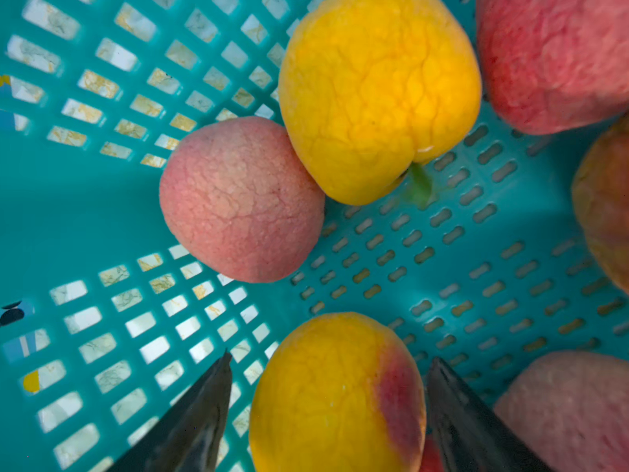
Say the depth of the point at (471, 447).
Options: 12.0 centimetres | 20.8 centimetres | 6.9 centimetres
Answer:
6.9 centimetres
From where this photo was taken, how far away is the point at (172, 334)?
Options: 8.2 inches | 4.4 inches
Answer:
4.4 inches
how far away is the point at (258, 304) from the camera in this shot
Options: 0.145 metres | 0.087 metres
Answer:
0.145 metres
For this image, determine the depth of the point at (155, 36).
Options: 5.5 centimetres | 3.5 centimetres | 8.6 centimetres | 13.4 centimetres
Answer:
8.6 centimetres
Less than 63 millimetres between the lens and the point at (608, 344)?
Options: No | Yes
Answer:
No
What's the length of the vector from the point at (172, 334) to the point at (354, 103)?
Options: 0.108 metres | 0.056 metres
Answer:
0.108 metres
